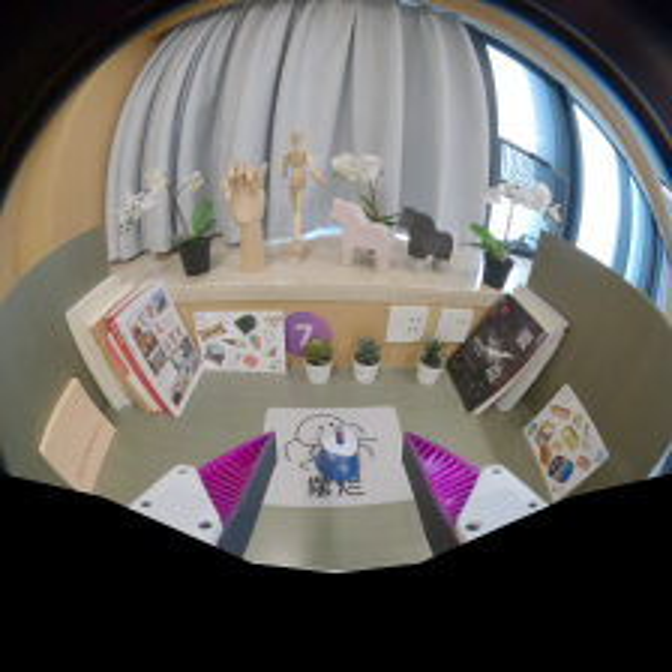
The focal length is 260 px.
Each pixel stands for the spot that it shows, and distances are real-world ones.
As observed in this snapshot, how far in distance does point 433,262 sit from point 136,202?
71.9 cm

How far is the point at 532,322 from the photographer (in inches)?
16.48

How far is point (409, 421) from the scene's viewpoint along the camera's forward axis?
490mm

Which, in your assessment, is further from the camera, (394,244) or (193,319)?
(394,244)

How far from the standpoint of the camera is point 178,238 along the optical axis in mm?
482

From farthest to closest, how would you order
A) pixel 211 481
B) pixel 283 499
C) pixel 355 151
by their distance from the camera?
pixel 355 151, pixel 283 499, pixel 211 481

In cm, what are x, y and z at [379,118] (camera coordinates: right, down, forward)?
(13.4, -67.7, 59.7)

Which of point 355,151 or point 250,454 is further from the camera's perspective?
point 355,151

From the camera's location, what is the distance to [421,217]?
1.648ft

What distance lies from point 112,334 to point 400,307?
0.578 metres

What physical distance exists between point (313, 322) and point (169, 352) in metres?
0.316

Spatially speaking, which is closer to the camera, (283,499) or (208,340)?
(283,499)

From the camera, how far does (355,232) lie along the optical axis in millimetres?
537

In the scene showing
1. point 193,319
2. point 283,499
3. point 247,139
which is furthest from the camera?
point 247,139

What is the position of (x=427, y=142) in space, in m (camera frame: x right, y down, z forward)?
(0.297, -0.628, 0.642)

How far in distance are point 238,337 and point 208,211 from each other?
0.305 m

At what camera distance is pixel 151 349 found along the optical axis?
40.5cm

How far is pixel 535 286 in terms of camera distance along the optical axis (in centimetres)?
47.6

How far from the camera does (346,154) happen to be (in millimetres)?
514

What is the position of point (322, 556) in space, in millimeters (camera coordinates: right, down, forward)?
(-20, 314, 269)

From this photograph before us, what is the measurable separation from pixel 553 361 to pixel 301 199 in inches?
27.07

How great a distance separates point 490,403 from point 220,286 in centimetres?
62.0

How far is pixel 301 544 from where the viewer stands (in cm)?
28.4
